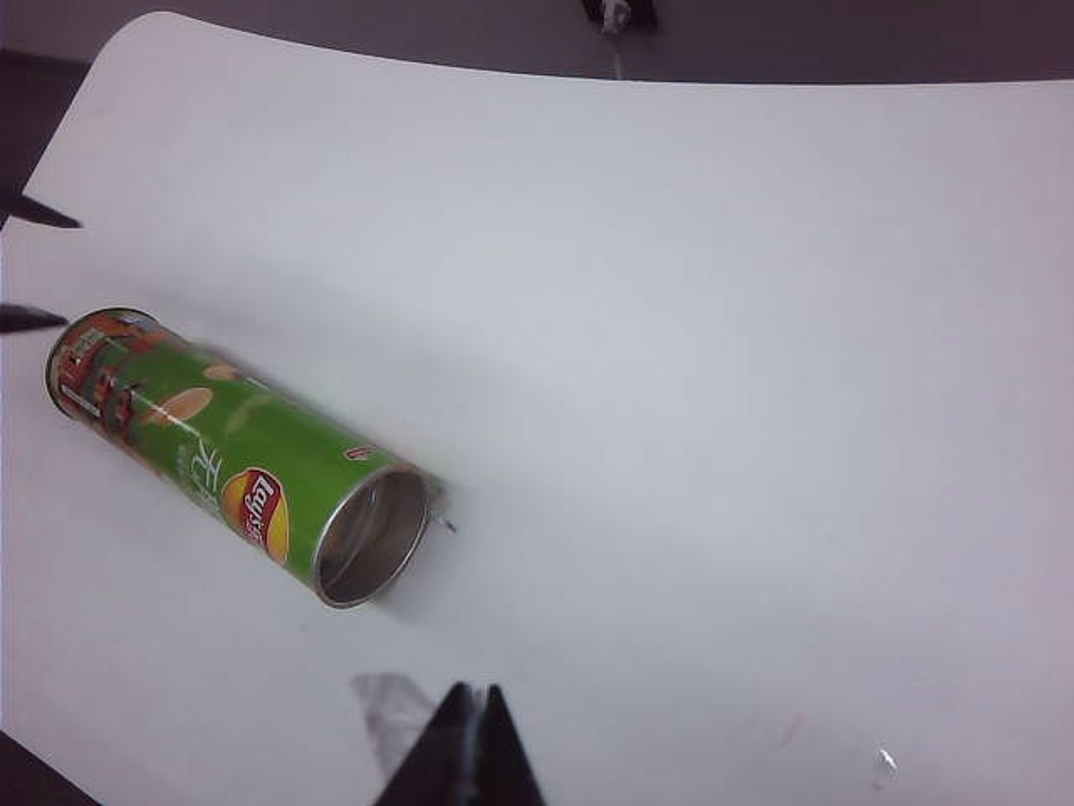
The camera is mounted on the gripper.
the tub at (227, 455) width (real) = 6.2 cm.
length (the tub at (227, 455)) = 21.5 cm.
